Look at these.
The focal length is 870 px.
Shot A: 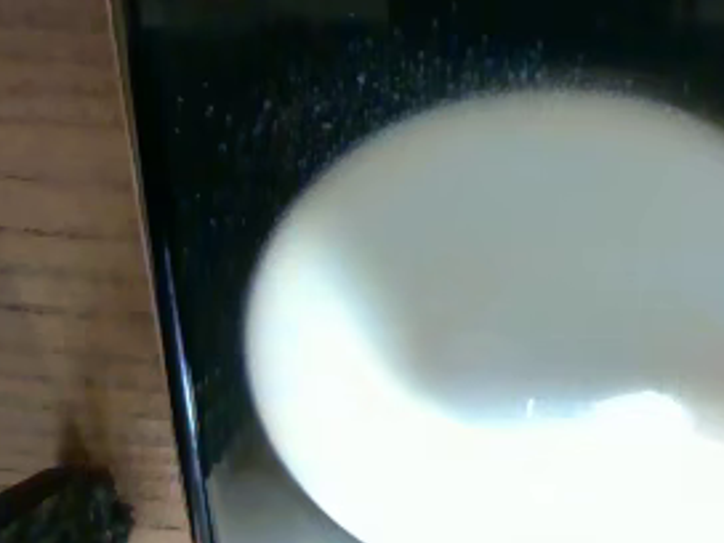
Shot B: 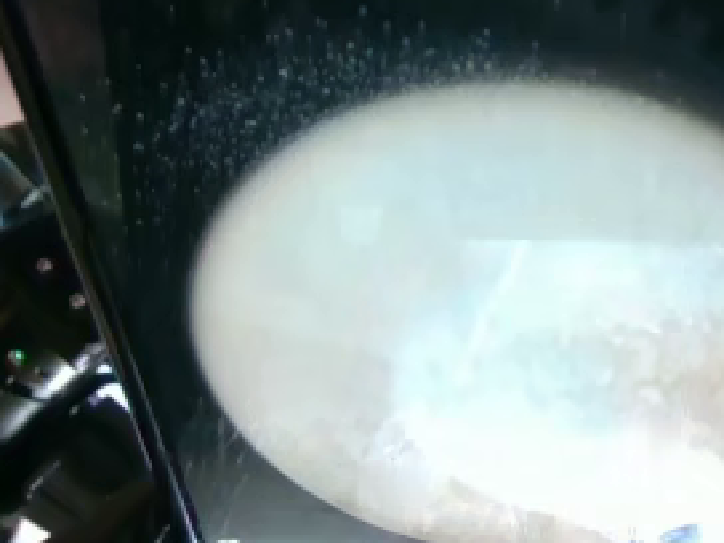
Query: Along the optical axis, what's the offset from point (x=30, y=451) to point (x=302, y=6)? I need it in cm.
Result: -41.6
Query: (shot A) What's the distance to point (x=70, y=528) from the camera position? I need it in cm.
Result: 10.1
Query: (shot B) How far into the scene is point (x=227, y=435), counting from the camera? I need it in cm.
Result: 8.8
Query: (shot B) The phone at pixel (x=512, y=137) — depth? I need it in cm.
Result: 6.4
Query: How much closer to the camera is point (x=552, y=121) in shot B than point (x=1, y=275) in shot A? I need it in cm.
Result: 2.8
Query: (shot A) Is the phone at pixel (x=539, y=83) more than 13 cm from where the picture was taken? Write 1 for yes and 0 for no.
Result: 0
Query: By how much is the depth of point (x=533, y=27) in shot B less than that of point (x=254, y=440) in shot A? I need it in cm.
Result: 2.8
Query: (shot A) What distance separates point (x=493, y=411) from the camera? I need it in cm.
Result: 7.8
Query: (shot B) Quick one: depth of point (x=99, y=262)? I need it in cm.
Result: 7.8
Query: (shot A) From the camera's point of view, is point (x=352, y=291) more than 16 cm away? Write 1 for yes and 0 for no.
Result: 0
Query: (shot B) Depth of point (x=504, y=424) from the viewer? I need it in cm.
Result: 8.1
